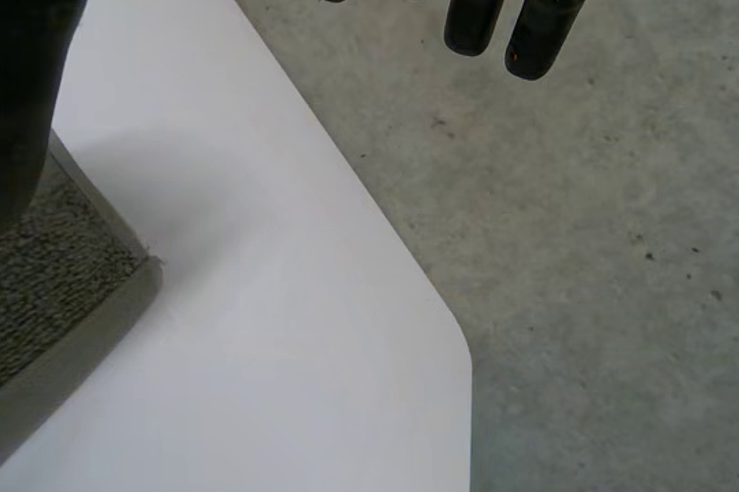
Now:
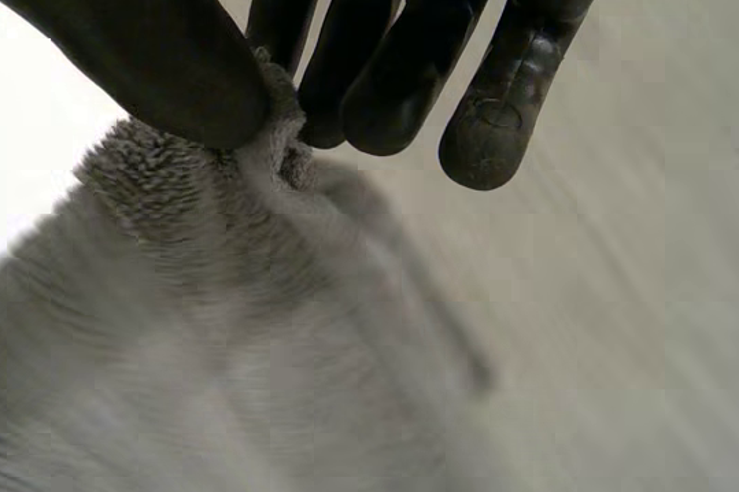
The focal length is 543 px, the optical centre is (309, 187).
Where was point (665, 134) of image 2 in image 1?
out of view
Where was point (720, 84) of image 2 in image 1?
out of view
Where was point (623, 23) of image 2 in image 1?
out of view
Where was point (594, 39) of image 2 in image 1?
out of view
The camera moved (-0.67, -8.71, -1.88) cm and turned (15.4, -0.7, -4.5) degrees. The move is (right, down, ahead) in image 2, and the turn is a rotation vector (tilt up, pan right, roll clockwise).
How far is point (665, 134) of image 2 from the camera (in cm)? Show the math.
Same point in image 1: out of view, so can't triangulate
Depth by eye ≈ 50.4 cm
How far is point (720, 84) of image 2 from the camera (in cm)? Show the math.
Same point in image 1: out of view, so can't triangulate
Depth by eye ≈ 48.9 cm
